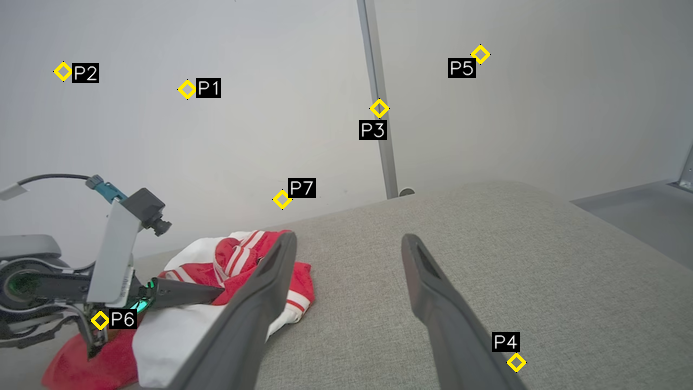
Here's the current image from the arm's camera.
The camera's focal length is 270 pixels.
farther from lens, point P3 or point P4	Point P3.
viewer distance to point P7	66.0 cm.
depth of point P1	54.0 cm.
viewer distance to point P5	59.6 cm.
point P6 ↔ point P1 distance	49.7 cm.
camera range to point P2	49.6 cm.
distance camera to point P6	20.6 cm.
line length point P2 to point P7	50.0 cm.
